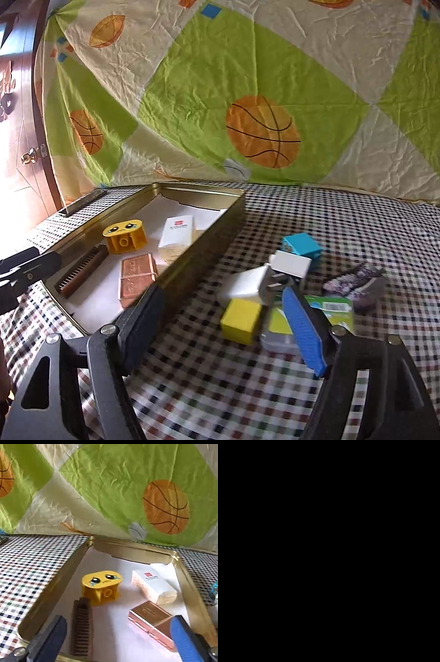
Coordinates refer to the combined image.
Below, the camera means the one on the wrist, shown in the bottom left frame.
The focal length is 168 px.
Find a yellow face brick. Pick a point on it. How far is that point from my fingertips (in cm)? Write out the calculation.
Where the fingertips would meet: at (117, 617), depth ≈ 13.1 cm
Yellow face brick: at (100, 585), depth ≈ 22.7 cm
Forward = object depth − fingertip depth = 22.7 − 13.1 = 9.6 cm
Right of the fingertips ≈ -2.3 cm
Down from the fingertips ≈ -1.9 cm
Distance = √(forward² + right² + down²) = √(9.6² + (-2.3)² + (-1.9)²) = 10.1 cm
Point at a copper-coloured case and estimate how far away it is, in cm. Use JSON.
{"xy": [154, 622], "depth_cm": 19.5}
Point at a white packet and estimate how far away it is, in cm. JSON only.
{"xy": [154, 586], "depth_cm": 25.4}
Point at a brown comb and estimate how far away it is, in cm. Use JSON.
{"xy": [82, 628], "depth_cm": 17.4}
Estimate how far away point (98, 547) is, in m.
0.371
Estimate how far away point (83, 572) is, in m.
0.298
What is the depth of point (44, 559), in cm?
34.4
